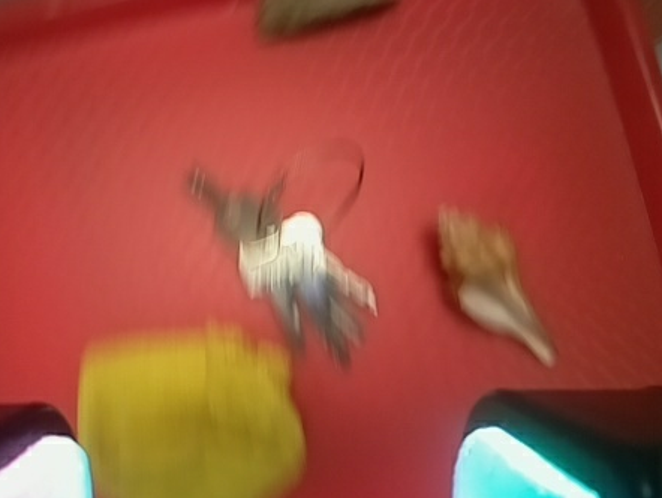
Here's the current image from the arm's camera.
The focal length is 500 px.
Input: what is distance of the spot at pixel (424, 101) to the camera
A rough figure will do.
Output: 9 in
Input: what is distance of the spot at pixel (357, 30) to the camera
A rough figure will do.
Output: 9 in
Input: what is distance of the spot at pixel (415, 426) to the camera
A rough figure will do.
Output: 9 in
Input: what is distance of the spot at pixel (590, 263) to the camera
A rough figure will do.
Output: 10 in
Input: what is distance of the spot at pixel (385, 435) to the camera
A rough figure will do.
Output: 8 in
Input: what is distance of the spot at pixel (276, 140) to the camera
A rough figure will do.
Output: 9 in
